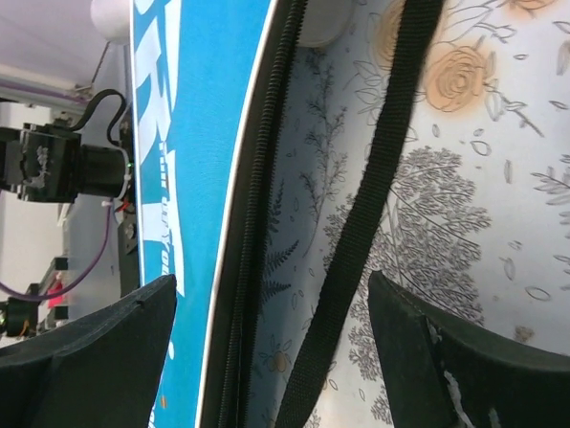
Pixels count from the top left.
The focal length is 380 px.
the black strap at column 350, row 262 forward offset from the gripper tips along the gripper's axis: 3 cm
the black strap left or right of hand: right
